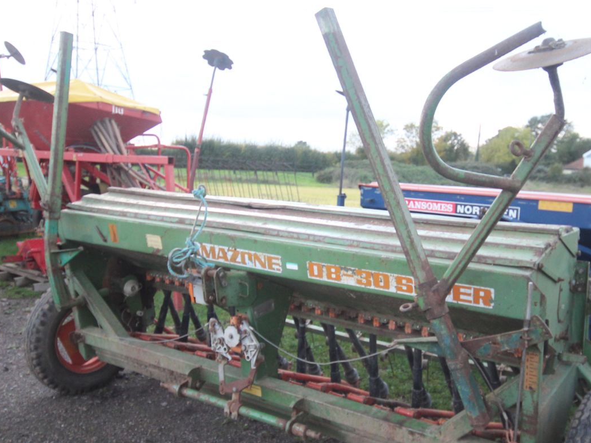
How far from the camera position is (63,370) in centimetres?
452

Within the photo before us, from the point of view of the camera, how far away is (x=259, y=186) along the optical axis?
13.8 metres

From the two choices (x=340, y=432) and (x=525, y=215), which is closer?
(x=340, y=432)

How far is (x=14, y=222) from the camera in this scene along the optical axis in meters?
11.9

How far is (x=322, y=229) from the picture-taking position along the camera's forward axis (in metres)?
3.04

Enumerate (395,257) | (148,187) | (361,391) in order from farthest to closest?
(148,187)
(361,391)
(395,257)

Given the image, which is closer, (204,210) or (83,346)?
(204,210)

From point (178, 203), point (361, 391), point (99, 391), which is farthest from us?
point (99, 391)

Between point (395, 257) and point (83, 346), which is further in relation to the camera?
point (83, 346)

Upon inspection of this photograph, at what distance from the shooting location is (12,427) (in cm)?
422

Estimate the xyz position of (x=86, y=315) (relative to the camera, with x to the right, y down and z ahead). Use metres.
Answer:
(-1.41, 0.64, 4.20)

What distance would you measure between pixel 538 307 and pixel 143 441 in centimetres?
280

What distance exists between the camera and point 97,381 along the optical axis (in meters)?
4.70

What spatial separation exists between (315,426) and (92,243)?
1.86 meters

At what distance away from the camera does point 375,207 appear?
22.1 feet

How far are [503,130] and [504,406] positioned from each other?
4.59m

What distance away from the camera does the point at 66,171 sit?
9053 mm

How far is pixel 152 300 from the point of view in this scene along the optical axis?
4618 mm

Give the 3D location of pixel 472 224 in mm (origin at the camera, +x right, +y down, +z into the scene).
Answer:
(863, 14, 2894)

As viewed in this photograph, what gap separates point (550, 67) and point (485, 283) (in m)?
0.86

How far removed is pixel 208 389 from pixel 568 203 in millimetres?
3451

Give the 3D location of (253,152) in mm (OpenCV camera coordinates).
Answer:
(-1135, -1900, 17321)

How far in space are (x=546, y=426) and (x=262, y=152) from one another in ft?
50.8
